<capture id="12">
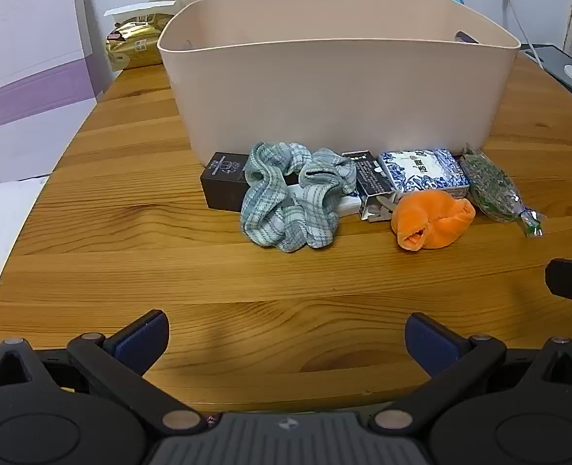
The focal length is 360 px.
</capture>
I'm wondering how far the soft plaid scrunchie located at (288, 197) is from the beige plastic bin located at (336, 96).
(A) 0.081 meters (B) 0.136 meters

(A)

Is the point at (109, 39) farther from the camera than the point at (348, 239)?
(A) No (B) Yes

(B)

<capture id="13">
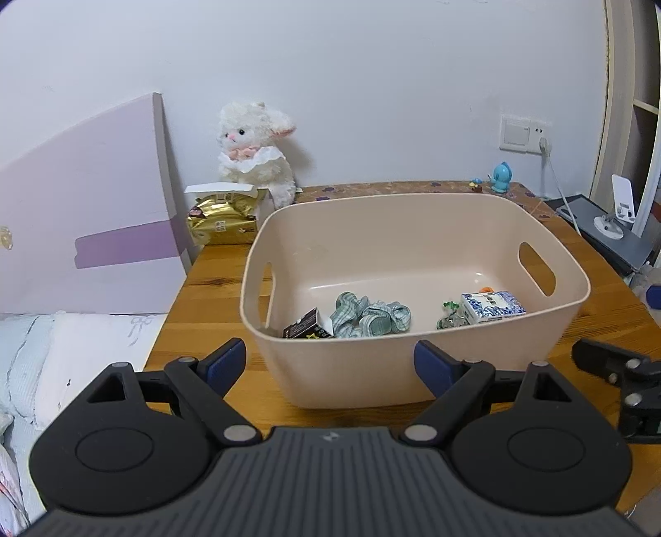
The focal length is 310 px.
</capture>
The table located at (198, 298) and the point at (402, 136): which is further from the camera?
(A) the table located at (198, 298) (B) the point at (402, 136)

(B)

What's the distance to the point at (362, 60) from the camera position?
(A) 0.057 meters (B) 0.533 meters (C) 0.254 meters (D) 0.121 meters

(B)

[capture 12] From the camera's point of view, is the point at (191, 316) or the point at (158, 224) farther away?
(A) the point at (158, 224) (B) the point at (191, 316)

(A)

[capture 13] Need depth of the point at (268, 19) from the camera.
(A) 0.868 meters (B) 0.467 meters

(B)

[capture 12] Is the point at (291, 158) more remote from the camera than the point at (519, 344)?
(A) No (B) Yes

(B)

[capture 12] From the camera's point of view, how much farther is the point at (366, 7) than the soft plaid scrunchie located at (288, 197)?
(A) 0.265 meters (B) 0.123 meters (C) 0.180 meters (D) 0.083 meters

(B)

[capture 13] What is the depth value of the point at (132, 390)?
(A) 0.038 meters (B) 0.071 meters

(B)

